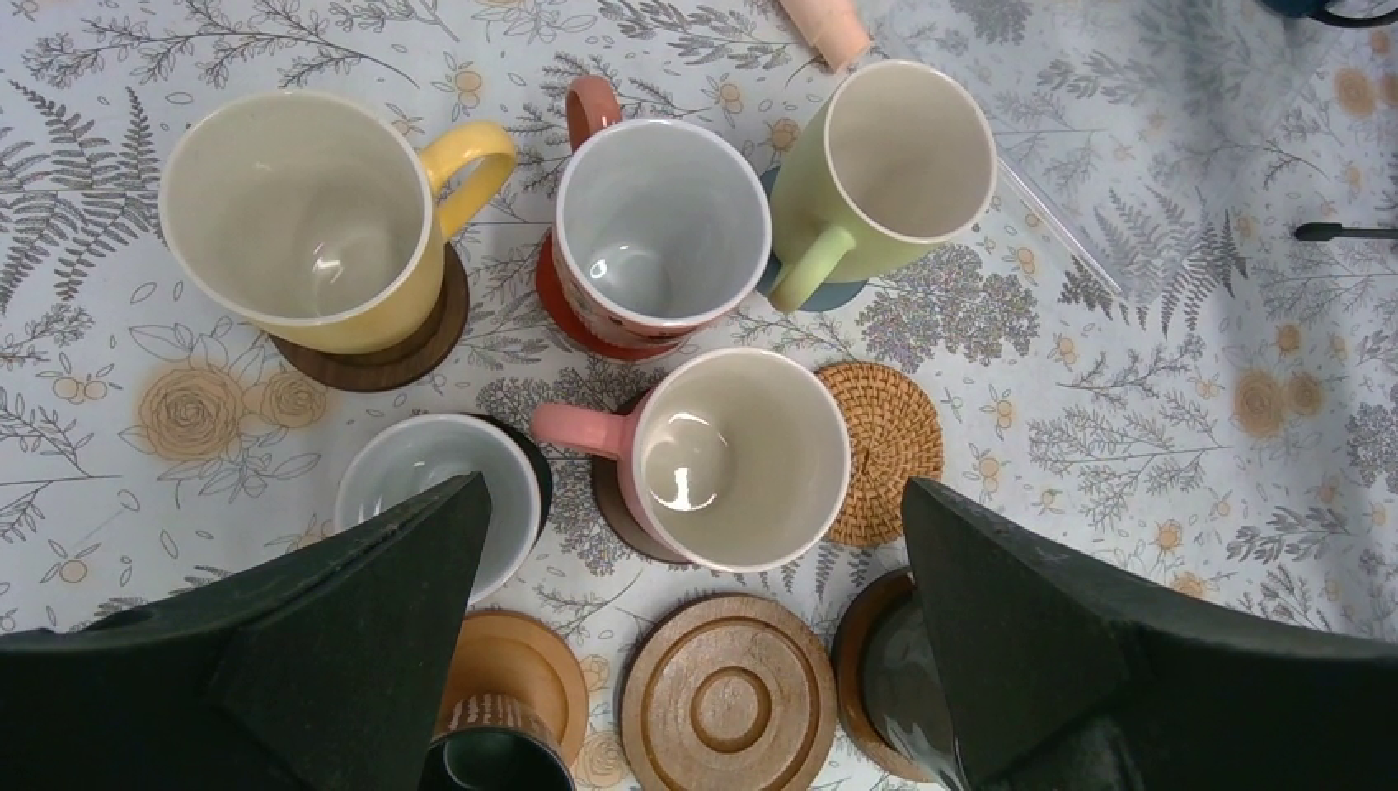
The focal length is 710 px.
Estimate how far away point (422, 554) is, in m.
0.114
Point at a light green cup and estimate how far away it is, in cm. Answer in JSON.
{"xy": [886, 180], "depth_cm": 36.6}
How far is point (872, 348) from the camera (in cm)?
39.6
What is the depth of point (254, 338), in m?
0.318
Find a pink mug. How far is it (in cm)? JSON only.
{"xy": [731, 444], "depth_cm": 35.6}
